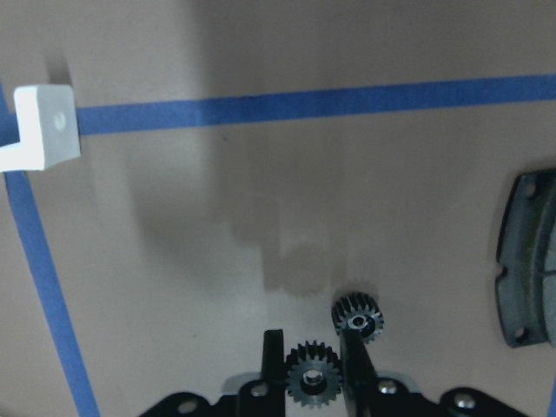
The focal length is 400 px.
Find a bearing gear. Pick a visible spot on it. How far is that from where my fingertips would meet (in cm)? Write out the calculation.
Where the fingertips would meet: pixel (311, 354), depth: about 16.0 cm
Bearing gear: pixel (356, 312), depth: about 17.6 cm
Ahead = object depth - fingertip depth = 17.6 - 16.0 = 1.6 cm
Right of the fingertips: about 2.1 cm
Down from the fingertips: about -1.3 cm
Total distance = sqrt(ahead^2 + right^2 + down^2) = sqrt(1.6^2 + 2.1^2 + (-1.3)^2) = 2.9 cm
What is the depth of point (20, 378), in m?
0.185
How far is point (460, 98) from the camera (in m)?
0.156
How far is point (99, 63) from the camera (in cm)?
14.1
